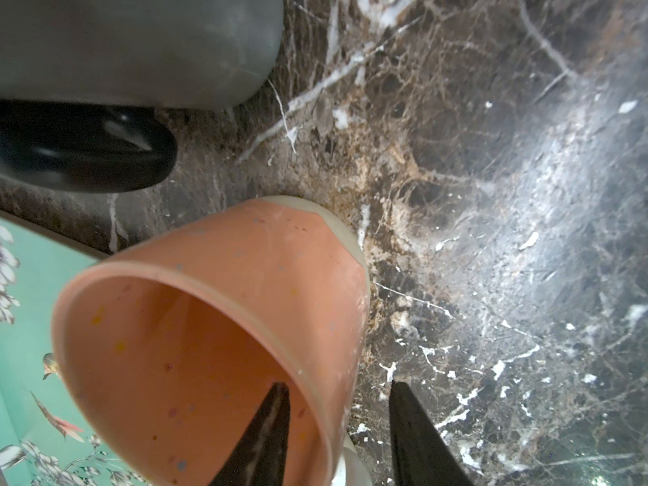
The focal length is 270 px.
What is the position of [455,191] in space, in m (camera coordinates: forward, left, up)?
(0.125, -0.062, 0.022)

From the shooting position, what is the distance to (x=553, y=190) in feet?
0.370

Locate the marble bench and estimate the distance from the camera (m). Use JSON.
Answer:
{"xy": [544, 211], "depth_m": 0.116}

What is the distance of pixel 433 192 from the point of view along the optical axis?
0.418ft

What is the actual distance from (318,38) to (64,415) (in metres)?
0.412

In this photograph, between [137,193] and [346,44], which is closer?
[346,44]

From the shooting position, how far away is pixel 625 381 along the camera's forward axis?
5.15 inches

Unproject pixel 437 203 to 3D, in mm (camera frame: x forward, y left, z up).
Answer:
(129, -55, 18)

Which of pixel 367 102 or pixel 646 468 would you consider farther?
pixel 646 468

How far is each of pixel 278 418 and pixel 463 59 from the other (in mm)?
139

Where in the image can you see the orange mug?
(215, 320)

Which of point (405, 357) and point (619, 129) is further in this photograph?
point (405, 357)

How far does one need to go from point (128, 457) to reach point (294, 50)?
0.533 ft

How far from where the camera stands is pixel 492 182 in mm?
119

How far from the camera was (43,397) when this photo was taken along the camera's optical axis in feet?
0.983

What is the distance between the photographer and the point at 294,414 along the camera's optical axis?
0.349 ft

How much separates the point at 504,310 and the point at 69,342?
176 mm

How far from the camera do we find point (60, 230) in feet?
0.691

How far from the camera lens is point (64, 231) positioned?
0.209m
